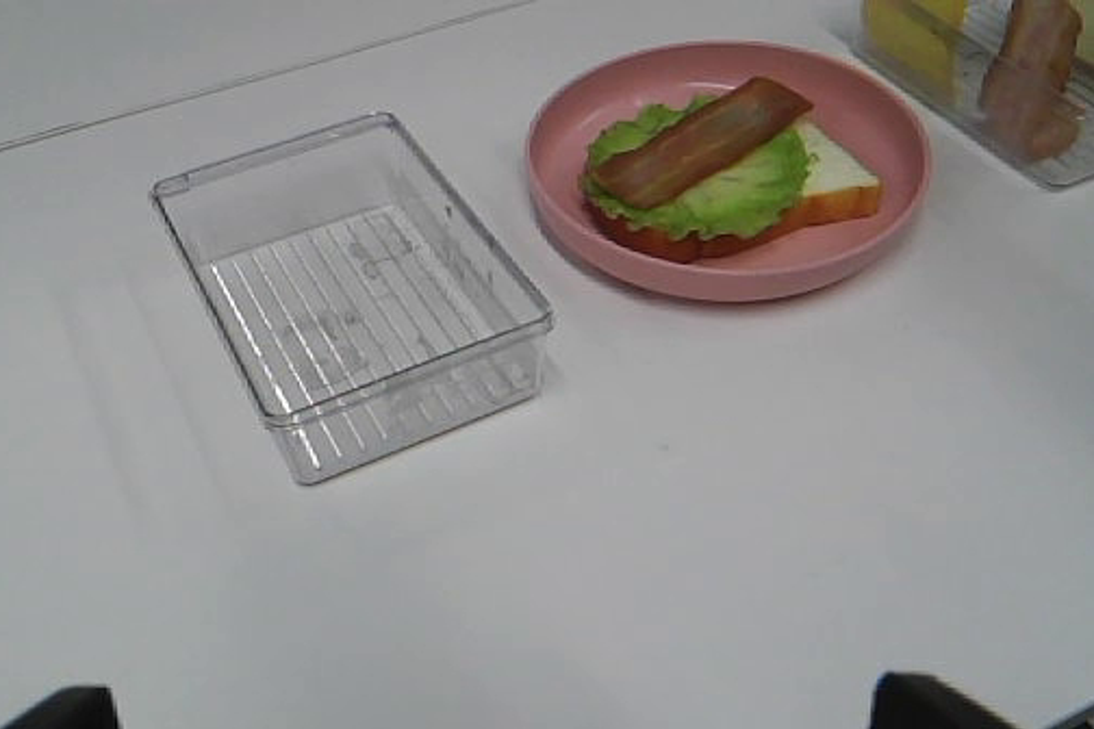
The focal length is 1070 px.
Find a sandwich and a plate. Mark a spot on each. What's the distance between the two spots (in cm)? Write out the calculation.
Sandwich: pixel (723, 174), depth ~ 55.2 cm
Plate: pixel (864, 118), depth ~ 59.2 cm
Gap across the image ~ 9.5 cm
Depth gap = 59.2 - 55.2 = 4.0 cm
Total distance = sqrt(gap across the image**2 + depth gap**2) = sqrt(9.5**2 + 4.0**2) = 10.3 cm
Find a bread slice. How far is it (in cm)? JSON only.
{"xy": [838, 185], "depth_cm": 54.8}
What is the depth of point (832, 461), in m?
0.463
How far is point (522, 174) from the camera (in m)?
0.612
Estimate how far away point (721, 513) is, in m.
0.448
